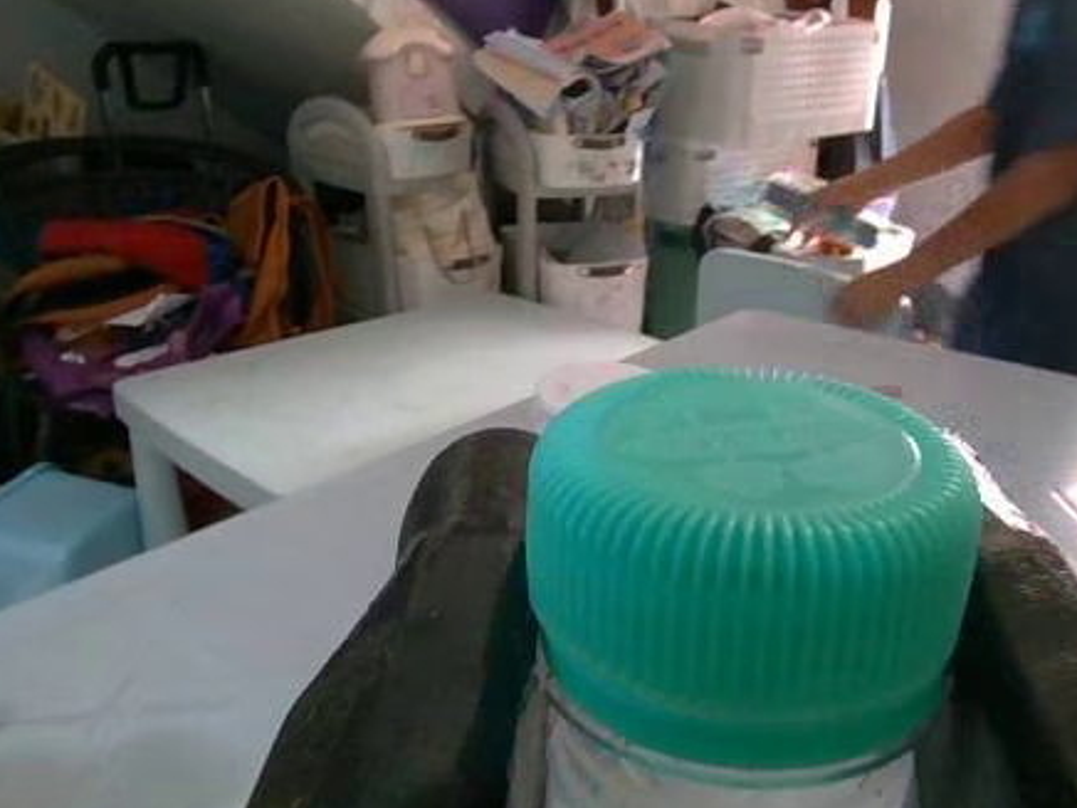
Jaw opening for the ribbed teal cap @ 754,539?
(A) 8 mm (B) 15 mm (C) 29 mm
(C)
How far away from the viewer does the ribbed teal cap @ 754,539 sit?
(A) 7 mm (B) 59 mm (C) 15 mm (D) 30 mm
(B)
